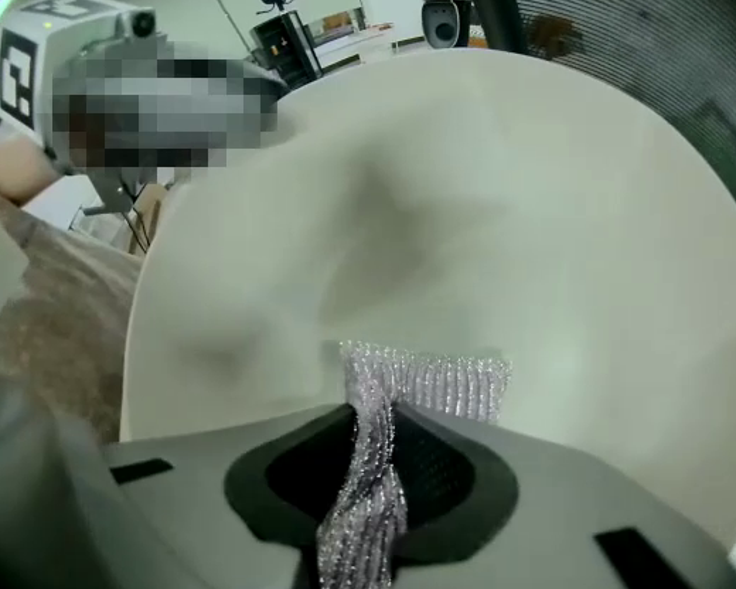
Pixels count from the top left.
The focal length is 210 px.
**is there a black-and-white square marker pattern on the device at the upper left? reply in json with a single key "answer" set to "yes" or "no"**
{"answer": "yes"}

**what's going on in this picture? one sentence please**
a gripper is pinching a shiny, ribbed silvery cloth over a round, pale surface, with another robotic device and some room clutter in the background.

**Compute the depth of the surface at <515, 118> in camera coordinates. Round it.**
about 10 centimeters

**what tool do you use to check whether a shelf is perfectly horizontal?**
a spirit level

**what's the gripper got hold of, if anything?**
a shiny silvery ribbed cloth

